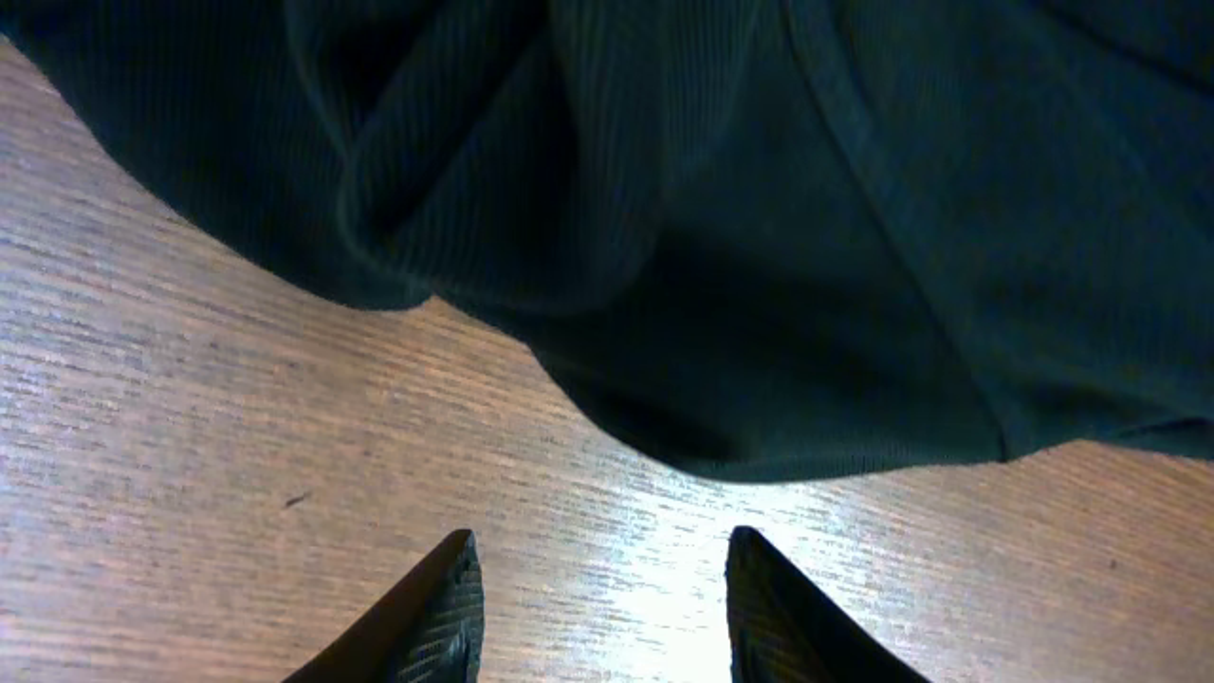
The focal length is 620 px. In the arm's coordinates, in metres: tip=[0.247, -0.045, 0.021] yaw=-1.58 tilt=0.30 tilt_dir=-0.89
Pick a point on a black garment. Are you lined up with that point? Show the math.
Black garment: pixel (824, 219)
Spot straight below the gripper: (566, 460)
Offset right in the picture ≈ 0.052 m
Offset up in the picture ≈ 0.050 m
Picture right, in the arm's axes = (cos(yaw), sin(yaw)) = (cos(-1.58), sin(-1.58)) = (-0.009, -1.000)
Picture up, in the arm's axes = (-sin(yaw), cos(yaw)) = (1.000, -0.009)
Move = offset right × picture right + offset up × picture up = 0.052 × (-0.009, -1.000) + 0.050 × (1.000, -0.009) = (0.050, -0.052) m
New position = tip + move = (0.247, -0.045) + (0.050, -0.052) = (0.297, -0.097) m
Length of the move = √(0.050² + (-0.052)²) = 0.072 m
Lined up (within 0.02 m)? 0.072 ≥ 0.02, so no
